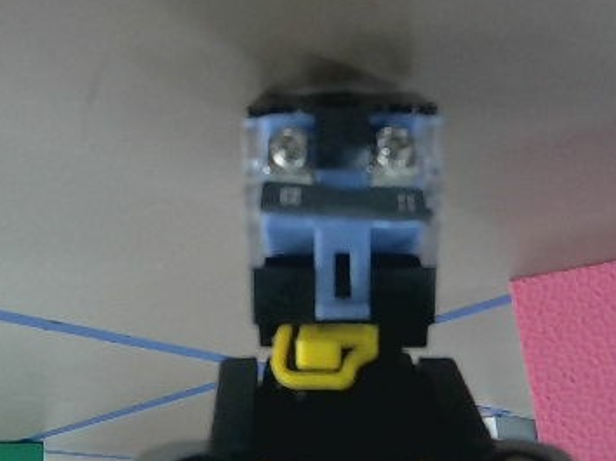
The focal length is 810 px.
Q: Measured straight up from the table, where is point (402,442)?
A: 6.3 centimeters
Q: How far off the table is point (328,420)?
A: 5.9 centimeters
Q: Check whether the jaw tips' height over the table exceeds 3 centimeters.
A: yes
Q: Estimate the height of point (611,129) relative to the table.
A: 0.0 centimeters
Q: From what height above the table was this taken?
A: 8.2 centimeters
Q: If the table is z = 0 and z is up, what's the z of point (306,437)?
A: 6.1 centimeters
